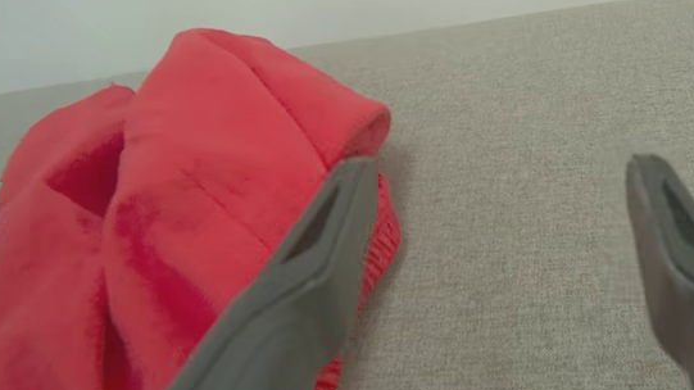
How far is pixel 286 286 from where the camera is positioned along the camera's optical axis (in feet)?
0.291

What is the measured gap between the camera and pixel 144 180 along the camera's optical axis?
202 mm

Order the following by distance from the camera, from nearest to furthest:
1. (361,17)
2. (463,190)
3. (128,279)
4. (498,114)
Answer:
(128,279) → (463,190) → (498,114) → (361,17)

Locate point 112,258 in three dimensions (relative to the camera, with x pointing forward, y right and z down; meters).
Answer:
(0.195, -0.061, 0.017)

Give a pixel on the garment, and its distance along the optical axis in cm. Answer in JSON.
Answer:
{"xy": [152, 225], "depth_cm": 19.8}

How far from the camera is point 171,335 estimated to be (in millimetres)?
186

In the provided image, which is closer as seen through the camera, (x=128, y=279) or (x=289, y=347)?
(x=289, y=347)

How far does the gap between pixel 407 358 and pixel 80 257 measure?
0.102 meters

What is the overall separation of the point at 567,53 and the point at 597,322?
7.87 inches

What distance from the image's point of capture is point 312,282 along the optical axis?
90 millimetres

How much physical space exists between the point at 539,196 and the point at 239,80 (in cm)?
12.1

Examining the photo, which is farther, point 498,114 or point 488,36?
point 488,36

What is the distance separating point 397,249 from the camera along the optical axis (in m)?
0.249

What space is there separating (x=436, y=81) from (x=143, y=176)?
0.649 ft

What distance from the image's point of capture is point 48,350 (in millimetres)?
194

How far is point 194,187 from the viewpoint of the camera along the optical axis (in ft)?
0.661

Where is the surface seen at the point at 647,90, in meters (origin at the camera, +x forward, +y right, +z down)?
(0.283, 0.144, -0.051)

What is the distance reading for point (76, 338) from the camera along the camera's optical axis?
0.635 feet
